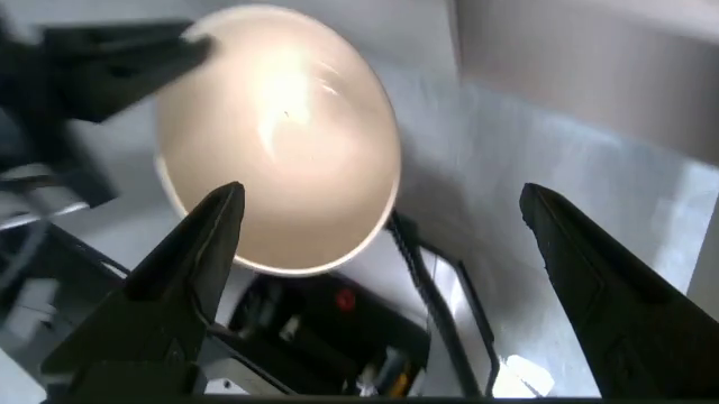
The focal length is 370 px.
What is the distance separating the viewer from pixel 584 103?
48.9 centimetres

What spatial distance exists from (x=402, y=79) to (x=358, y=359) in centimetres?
50.5

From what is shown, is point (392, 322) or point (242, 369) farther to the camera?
point (392, 322)

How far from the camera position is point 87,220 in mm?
623

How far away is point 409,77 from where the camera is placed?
699 millimetres

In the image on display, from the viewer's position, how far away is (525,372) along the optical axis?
25.37 inches

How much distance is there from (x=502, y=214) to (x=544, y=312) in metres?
0.179

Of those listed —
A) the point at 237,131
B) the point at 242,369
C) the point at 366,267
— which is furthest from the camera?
the point at 366,267

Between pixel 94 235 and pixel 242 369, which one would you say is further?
pixel 94 235

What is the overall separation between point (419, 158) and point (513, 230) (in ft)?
0.686

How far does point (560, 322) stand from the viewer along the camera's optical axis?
0.621 m

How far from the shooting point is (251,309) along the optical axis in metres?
0.630

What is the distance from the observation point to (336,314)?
0.599 metres

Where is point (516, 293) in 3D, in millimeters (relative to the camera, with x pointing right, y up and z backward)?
(276, -162, -642)

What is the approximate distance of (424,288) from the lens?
493mm

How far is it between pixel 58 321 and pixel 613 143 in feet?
2.716

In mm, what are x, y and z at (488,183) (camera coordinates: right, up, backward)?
(230, 30, -652)

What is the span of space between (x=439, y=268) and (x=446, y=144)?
0.861 ft

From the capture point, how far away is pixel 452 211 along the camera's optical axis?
676 millimetres

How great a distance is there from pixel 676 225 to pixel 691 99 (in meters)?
0.209

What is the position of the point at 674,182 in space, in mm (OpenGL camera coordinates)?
(480, 28, -557)

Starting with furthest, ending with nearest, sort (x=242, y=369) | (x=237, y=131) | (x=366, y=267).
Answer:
(x=366, y=267)
(x=242, y=369)
(x=237, y=131)

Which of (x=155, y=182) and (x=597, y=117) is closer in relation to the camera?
(x=597, y=117)
